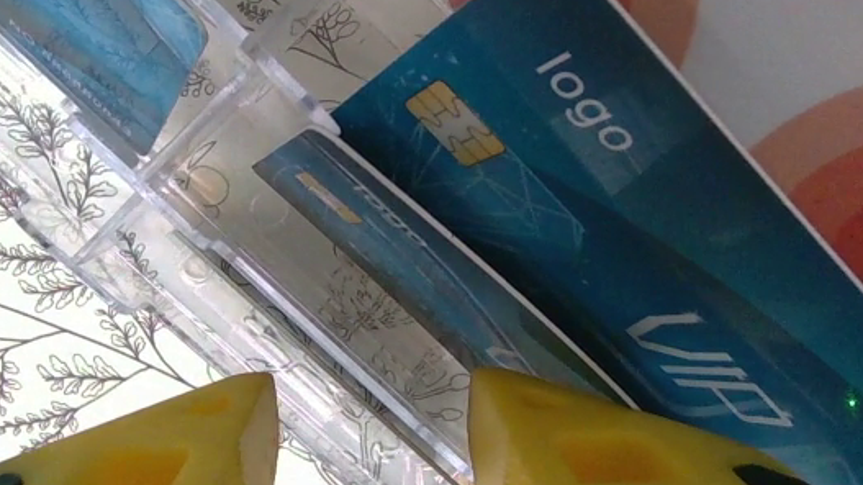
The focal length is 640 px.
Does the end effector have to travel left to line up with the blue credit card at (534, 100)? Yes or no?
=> no
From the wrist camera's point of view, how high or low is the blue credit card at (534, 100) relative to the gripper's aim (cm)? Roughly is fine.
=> The vertical component of the blue credit card at (534, 100)'s offset from the gripper axis, in the wrist image, is 5 centimeters up.
